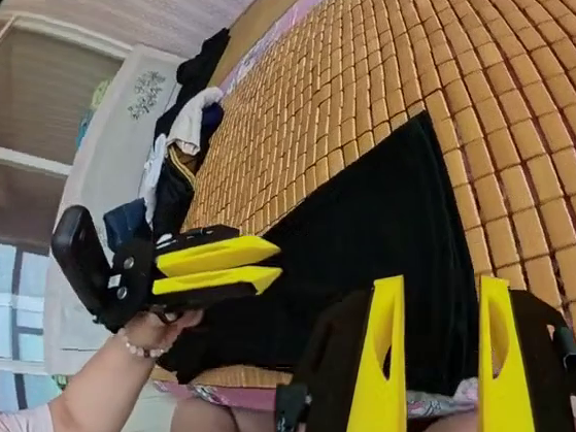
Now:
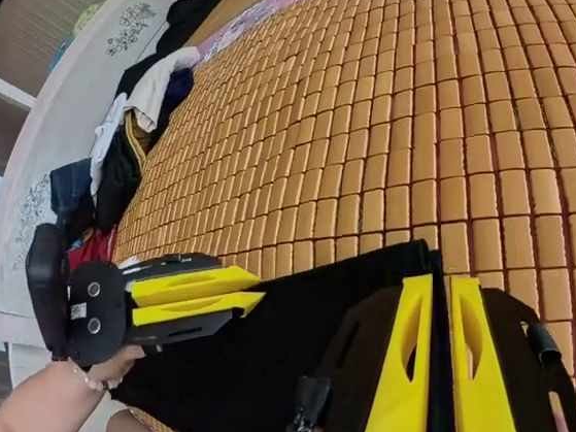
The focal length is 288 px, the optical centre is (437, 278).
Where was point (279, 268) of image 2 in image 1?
[320, 178]
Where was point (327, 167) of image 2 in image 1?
[344, 105]
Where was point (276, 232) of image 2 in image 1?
[314, 158]
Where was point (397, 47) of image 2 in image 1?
[377, 23]
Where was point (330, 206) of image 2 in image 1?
[350, 124]
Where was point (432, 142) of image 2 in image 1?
[411, 62]
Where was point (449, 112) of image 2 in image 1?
[420, 43]
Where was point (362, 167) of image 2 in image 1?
[368, 94]
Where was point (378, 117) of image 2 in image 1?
[374, 64]
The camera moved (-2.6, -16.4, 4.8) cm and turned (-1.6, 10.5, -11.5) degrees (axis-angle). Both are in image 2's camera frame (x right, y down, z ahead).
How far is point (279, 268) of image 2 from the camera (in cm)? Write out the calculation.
Same point in image 1: (320, 178)
Lens distortion: too large to triangulate
Depth ≈ 26.4 cm
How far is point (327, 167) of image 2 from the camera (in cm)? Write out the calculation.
Same point in image 1: (344, 105)
Lens distortion: too large to triangulate
Depth ≈ 26.9 cm
